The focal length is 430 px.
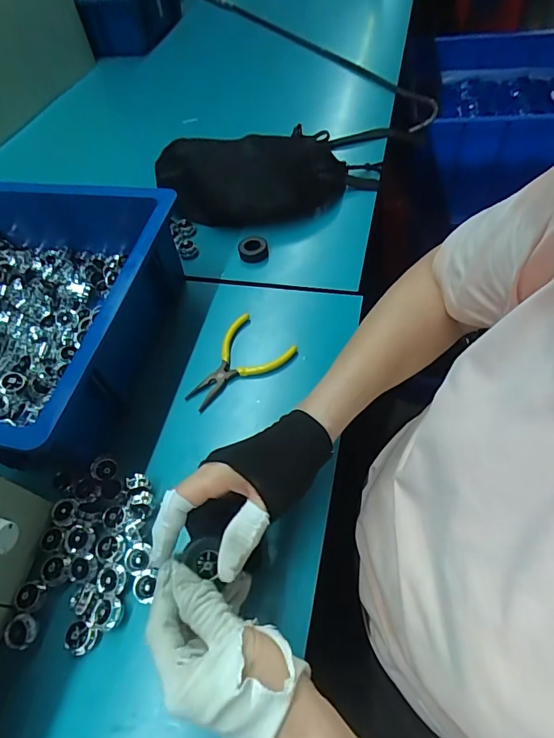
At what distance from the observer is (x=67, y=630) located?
33.9 centimetres

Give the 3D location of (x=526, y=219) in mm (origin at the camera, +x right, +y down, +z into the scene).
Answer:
(160, -96, 278)

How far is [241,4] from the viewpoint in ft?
3.69

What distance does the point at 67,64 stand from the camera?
3.465 feet

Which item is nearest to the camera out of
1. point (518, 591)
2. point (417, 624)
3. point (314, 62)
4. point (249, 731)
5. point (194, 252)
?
point (518, 591)

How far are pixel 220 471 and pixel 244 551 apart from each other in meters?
0.06

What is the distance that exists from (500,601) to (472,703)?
0.06 metres

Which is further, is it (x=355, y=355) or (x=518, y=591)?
(x=355, y=355)

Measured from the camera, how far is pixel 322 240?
1.959ft

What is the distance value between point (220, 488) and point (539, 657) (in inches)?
7.93

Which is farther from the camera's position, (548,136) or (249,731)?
(548,136)

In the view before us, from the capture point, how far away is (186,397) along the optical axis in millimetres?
459

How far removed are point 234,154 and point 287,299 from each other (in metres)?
0.23

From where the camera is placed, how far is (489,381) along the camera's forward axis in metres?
0.27

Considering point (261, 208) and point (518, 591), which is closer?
point (518, 591)

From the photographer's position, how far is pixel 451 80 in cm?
126.4

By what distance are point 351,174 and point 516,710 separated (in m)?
0.62

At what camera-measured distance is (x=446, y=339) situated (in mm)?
404

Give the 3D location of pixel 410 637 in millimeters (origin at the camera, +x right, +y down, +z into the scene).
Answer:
(94, 190, 307)

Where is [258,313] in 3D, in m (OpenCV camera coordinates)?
(-0.022, -0.066, 0.514)

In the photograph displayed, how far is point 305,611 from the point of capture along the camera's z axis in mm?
352

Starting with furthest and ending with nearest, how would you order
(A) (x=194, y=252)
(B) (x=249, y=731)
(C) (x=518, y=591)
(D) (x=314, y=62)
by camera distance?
(D) (x=314, y=62)
(A) (x=194, y=252)
(B) (x=249, y=731)
(C) (x=518, y=591)

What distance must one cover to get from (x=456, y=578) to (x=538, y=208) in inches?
9.15
